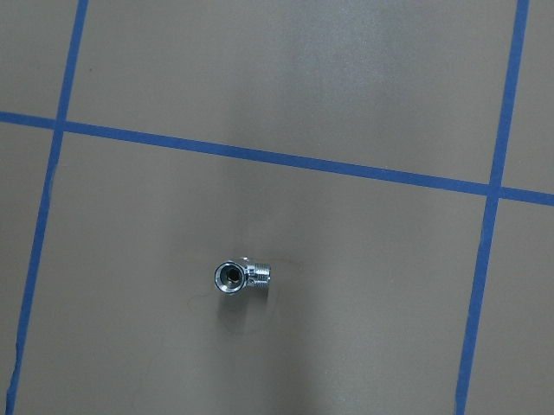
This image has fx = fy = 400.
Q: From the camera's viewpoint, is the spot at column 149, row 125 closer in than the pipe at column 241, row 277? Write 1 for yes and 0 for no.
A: 0
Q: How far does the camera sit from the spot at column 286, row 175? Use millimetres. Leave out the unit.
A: 363
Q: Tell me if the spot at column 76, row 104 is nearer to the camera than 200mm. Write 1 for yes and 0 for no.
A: 0
